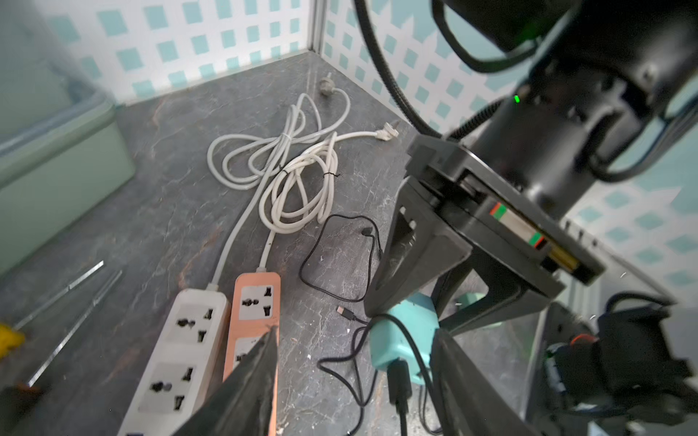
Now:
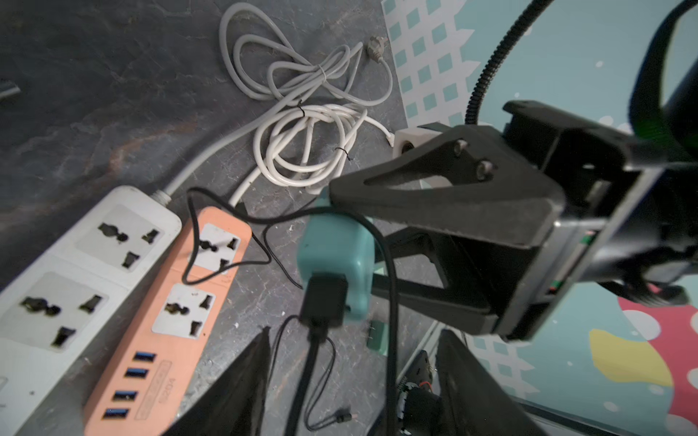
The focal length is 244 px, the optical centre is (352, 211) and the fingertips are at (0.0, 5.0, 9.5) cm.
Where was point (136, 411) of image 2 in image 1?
out of view
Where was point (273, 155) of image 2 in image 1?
[278, 215]
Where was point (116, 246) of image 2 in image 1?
[189, 330]
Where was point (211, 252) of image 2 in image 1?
[254, 305]
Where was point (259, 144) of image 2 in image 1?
[264, 214]
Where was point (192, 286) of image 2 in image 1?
[250, 336]
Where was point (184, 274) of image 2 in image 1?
[240, 330]
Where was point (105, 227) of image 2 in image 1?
[180, 322]
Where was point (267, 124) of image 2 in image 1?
[264, 197]
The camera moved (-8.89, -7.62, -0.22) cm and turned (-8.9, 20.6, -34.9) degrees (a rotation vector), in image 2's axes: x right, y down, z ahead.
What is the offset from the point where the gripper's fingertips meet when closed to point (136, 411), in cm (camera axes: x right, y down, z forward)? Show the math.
Same point in image 1: out of view, so can't triangulate
Estimated depth ~ 16.4 cm
Right of the camera ~ -14.5 cm
Down from the camera ~ 12.6 cm
Offset = (right, down, depth) - fingertips = (-14.5, 12.6, 16.4) - (0.0, 5.0, 9.5) = (-14.5, 7.6, 6.9) cm
Would closing now pinch that exact spot? no
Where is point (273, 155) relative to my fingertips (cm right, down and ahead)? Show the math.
Same point in image 1: (278, 215)
Lens distortion: small
Corrected for the turn = (278, 215) rotated by (8.9, -20.6, 34.9) degrees = (195, 93)
Disparity in x = 195 - 273 = -78 px
Pixels from centre = 195 - 352 = -157 px
Depth = (focal length * move right - pixels from centre * move ahead) / disparity = (244 * (-8.89) - (-157) * (-0.22)) / (-78) = (-2169.16 - 34.54) / (-78) = -2203.7 / (-78) = 28.3 cm
Right of the camera ~ -9.0 cm
Down from the camera ~ -6.1 cm
Offset = (right, down, depth) - fingertips = (-9.0, -6.1, 28.3) - (0.0, 5.0, 9.5) = (-9.0, -11.1, 18.8) cm
Would closing now pinch that exact spot? no
